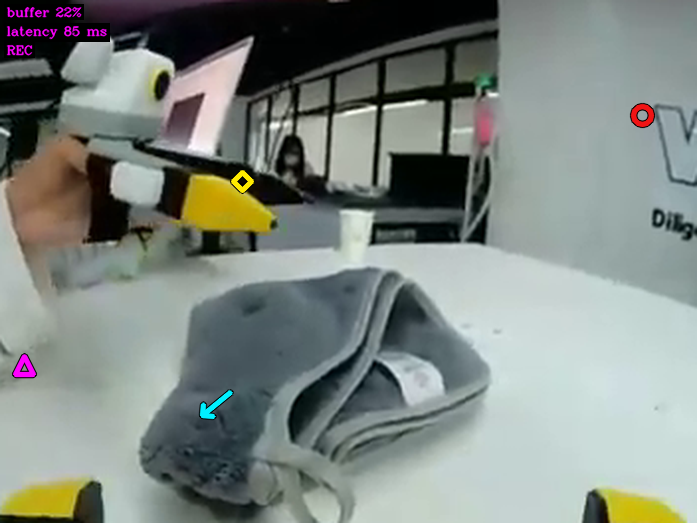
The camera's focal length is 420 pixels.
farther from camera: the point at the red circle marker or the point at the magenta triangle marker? Seen from the camera, of the point at the red circle marker and the point at the magenta triangle marker the further one is the point at the red circle marker.
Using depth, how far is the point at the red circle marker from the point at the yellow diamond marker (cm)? The Euclidean distance from the point at the red circle marker to the point at the yellow diamond marker measures 264.7 cm.
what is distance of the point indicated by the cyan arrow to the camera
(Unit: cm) From the look of it, the point indicated by the cyan arrow is 15.1 cm from the camera.
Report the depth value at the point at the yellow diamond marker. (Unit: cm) Seen from the camera, the point at the yellow diamond marker lies at a depth of 32.6 cm.
